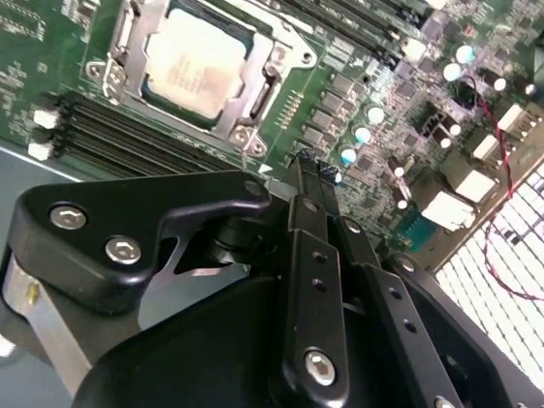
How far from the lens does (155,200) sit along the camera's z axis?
0.289 ft

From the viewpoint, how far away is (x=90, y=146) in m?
0.218

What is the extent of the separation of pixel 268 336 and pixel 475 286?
0.492 ft

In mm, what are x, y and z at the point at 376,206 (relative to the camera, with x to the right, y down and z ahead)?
(64, 2, 235)

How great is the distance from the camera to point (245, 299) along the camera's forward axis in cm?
7.9

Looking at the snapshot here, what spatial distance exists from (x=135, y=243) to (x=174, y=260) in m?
0.023

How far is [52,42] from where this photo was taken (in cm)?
19.3

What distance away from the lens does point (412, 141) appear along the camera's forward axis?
21.1cm

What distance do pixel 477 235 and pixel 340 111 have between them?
96 mm

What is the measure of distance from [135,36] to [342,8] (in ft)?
0.324

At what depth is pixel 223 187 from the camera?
10.5cm

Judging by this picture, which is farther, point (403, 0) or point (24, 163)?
point (24, 163)

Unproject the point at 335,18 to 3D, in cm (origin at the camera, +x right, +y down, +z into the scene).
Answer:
(3.0, -8.7, 18.0)

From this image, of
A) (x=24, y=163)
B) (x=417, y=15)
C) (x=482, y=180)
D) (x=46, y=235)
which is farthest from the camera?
(x=24, y=163)

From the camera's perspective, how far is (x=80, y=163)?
8.87 inches

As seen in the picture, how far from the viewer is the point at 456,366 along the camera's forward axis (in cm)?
9.3

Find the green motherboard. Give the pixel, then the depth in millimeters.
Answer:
[28,32], 191 millimeters

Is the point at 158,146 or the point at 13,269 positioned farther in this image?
the point at 158,146
